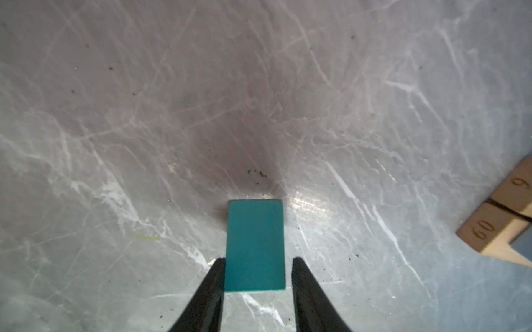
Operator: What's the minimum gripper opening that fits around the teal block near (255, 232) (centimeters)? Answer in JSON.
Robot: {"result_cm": 3}
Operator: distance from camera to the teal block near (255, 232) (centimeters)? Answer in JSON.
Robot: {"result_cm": 9}
